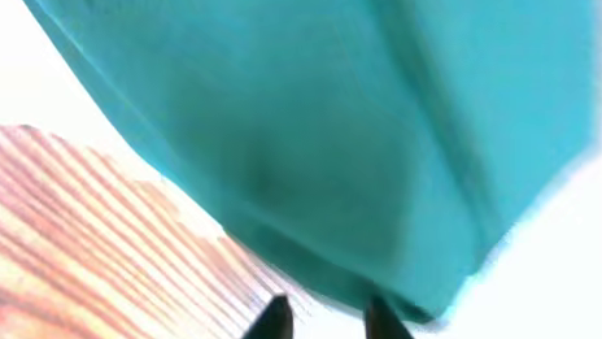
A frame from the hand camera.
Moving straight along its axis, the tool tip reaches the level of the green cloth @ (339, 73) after 5.7 inches.
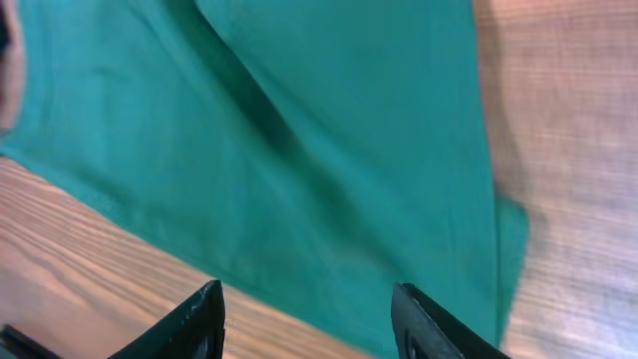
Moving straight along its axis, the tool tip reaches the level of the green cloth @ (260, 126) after 5.8 inches.
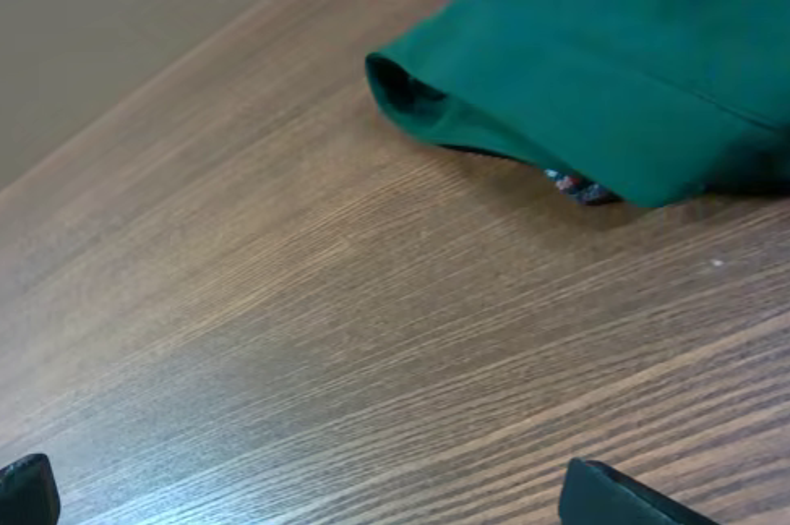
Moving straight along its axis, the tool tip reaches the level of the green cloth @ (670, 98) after 4.9 inches.
